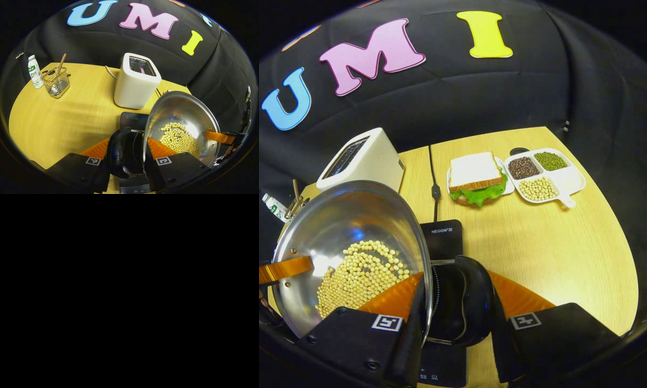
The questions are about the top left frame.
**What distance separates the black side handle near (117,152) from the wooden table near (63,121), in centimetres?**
24.9 centimetres

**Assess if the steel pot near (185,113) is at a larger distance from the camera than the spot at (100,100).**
no

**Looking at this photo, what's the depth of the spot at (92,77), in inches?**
Around 16.4 inches.

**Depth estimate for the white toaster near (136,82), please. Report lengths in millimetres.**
Estimated at 232 millimetres.

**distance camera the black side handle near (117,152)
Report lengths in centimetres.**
I'd estimate 7.9 centimetres.

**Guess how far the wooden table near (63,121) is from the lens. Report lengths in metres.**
Somewhere near 0.216 metres.

